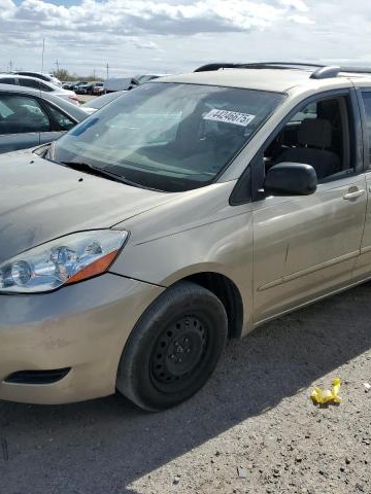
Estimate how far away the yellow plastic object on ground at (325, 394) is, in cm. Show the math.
Endpoints: (310, 396), (340, 395)
Real size: about 17.2 cm
Apparent size = sqrt((340 - 310)^2 + (396 - 395)^2) = 30 px
Focal length: about 560 px
Distance = focal length * real size / apparent size = 560 * 17.2 / 30 = 321.1 cm
